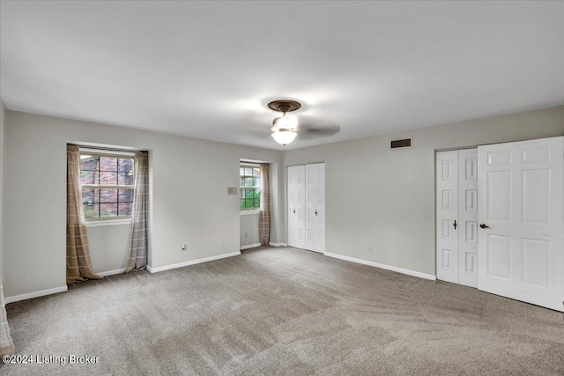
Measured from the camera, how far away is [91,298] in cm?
356

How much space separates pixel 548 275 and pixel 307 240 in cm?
411

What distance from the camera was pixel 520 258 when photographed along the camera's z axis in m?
3.40

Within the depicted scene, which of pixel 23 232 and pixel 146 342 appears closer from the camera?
pixel 146 342

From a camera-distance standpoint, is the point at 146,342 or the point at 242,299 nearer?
the point at 146,342

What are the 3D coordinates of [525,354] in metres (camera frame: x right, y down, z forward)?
(2.20, 1.50, 2.32)

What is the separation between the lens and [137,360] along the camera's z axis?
2.27 metres

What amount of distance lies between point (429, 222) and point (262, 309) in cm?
306

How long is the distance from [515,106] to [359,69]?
2.49m

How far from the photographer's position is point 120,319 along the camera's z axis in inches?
117

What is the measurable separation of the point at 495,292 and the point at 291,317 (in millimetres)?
2950

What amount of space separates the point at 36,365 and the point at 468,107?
5326 mm

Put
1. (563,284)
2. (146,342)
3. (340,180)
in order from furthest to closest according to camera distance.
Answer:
(340,180)
(563,284)
(146,342)

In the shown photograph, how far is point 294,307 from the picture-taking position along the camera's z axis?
10.6 feet

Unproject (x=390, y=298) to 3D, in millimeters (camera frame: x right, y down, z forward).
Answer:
(1482, 1512, 3500)

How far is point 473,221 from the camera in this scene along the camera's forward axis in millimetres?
3934

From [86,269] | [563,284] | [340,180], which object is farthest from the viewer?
[340,180]

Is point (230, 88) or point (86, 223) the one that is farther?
point (86, 223)

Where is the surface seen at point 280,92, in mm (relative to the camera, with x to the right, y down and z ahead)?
(-14, -1030, 2783)

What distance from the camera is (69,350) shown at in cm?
240

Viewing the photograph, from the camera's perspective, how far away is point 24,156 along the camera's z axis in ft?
11.6

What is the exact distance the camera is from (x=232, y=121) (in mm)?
3965

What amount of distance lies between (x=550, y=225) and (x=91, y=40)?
5111mm
